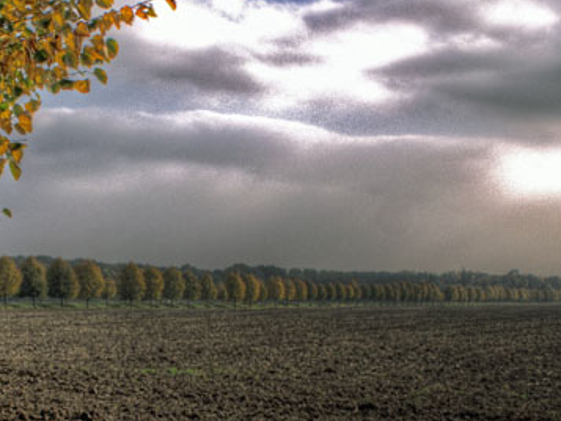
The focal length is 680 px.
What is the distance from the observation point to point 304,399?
59.2ft

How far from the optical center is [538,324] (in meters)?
67.3

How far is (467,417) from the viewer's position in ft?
55.6

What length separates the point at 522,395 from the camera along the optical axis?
69.5 feet

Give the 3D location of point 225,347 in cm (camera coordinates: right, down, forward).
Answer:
(-271, 670, 3289)

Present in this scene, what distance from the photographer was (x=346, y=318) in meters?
73.0

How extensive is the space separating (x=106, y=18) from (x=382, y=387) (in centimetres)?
1901

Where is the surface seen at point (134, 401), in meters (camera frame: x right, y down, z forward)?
(-3.60, 4.73, 16.28)

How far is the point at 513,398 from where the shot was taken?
20.4 meters

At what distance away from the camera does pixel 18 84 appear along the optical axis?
13.6 ft

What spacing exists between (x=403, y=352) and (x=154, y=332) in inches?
666

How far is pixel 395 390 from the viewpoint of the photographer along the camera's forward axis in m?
20.8

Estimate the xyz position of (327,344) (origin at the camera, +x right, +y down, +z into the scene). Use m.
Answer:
(2.39, 7.25, 37.37)

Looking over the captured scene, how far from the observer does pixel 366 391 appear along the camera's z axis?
20.1 m
